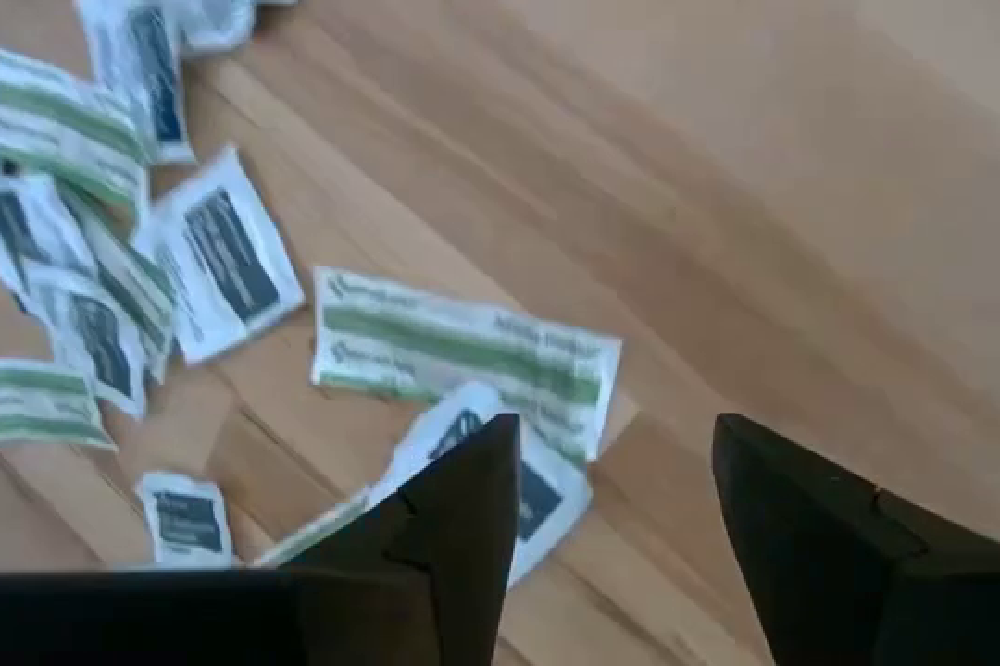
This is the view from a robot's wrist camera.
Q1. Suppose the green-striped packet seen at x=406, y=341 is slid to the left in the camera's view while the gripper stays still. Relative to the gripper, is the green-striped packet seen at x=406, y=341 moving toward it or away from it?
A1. Away from it

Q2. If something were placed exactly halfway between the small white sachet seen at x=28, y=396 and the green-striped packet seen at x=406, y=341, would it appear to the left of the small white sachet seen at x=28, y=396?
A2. No

